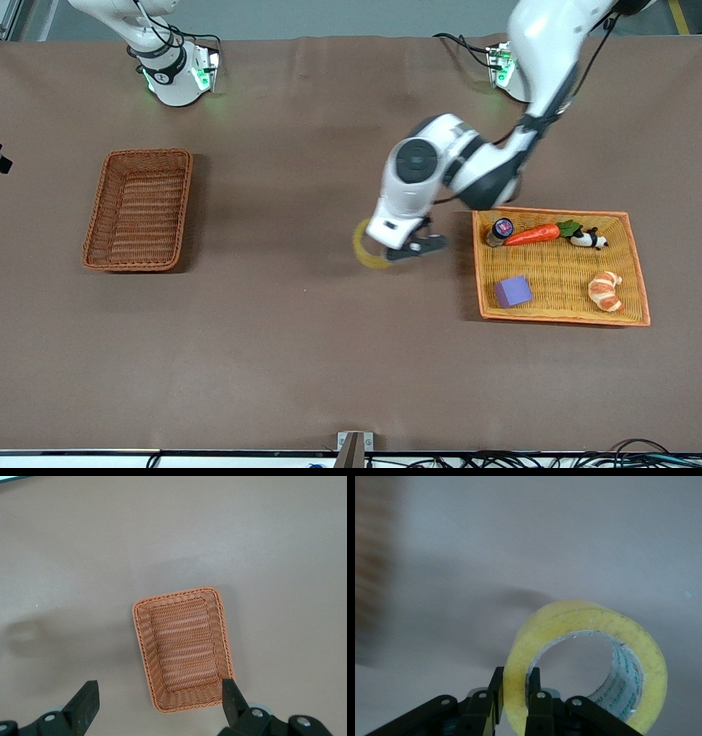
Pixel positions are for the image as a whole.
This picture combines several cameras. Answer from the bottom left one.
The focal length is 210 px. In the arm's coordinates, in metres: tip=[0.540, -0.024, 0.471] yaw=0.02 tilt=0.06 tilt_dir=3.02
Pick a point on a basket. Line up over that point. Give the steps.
Basket: pixel (176, 595)
Where the gripper would land: (179, 610)
Offset right in the picture ≈ -0.007 m
Offset up in the picture ≈ 0.045 m
Picture right, in the arm's axes = (cos(yaw), sin(yaw)) = (cos(0.02), sin(0.02)) = (1.000, 0.020)
Picture up, in the arm's axes = (-sin(yaw), cos(yaw)) = (-0.020, 1.000)
Move = offset right × picture right + offset up × picture up = -0.007 × (1.000, 0.020) + 0.045 × (-0.020, 1.000) = (-0.008, 0.045) m
Goal = tip + move = (0.540, -0.024) + (-0.008, 0.045) = (0.532, 0.021) m
Length of the move = √((-0.008)² + 0.045²) = 0.046 m
Lined up to begin with (within 0.02 m)? 0.046 ≥ 0.02, so no
